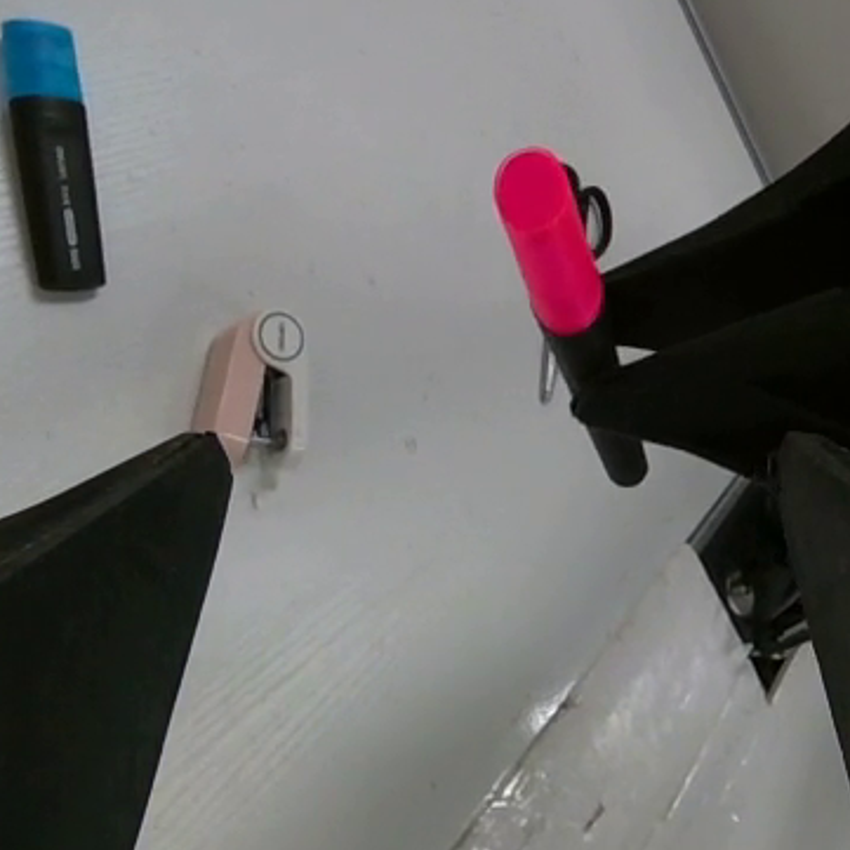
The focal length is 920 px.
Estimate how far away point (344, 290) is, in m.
0.445
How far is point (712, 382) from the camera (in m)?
0.211
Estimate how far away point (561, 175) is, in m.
0.187
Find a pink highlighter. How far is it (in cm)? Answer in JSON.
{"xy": [538, 208], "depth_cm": 18.5}
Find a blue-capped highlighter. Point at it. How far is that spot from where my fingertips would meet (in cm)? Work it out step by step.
Where the fingertips would meet: at (500, 450), depth: about 14.9 cm
Blue-capped highlighter: at (45, 102), depth: about 34.5 cm
Ahead = object depth - fingertip depth = 34.5 - 14.9 = 19.6 cm
Right of the fingertips: about -17.9 cm
Down from the fingertips: about -11.0 cm
Total distance = sqrt(ahead^2 + right^2 + down^2) = sqrt(19.6^2 + (-17.9)^2 + (-11.0)^2) = 28.7 cm
